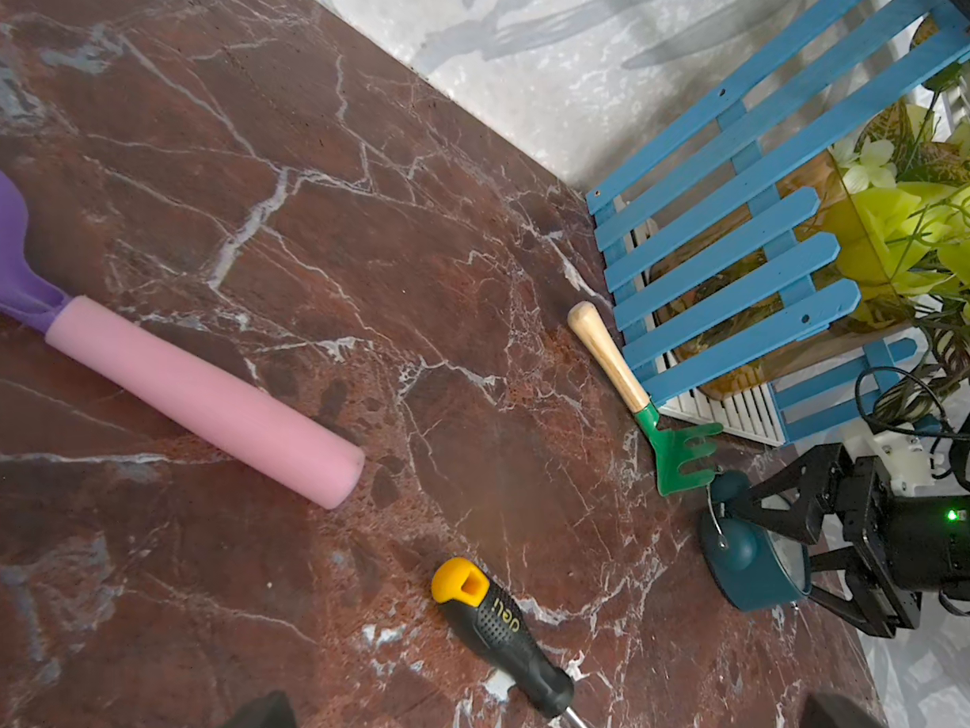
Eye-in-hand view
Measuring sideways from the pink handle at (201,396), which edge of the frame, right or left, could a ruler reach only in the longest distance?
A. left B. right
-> B.
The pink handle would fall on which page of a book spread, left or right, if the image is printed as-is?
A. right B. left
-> B.
